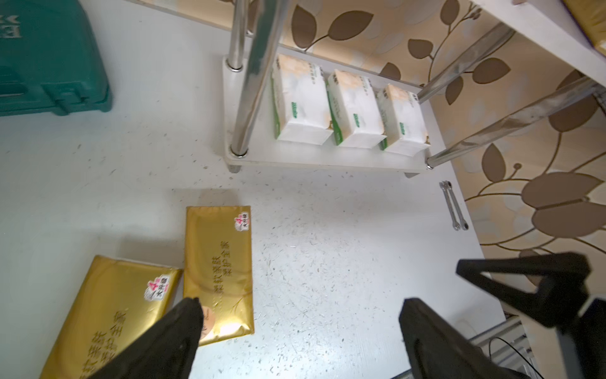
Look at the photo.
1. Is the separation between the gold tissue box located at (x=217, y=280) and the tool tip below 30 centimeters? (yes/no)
yes
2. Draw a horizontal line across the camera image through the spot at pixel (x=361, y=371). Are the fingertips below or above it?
The fingertips appear above the spot at pixel (x=361, y=371) in the camera image.
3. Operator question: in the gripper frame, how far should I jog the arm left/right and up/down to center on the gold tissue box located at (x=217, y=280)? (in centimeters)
Go 10.2 centimeters to the left and 12.1 centimeters down.
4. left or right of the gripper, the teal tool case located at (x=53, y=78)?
Pretty sure it's left.
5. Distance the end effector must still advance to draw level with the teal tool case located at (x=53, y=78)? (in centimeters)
23.7 centimeters ahead.
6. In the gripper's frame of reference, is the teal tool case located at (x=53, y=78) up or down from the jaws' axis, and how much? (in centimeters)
The up/down move of the end effector in its own frame that lines it up with the teal tool case located at (x=53, y=78) is 8.5 centimeters up.
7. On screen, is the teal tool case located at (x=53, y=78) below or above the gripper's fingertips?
The teal tool case located at (x=53, y=78) appears above the gripper's fingertips in the frame.
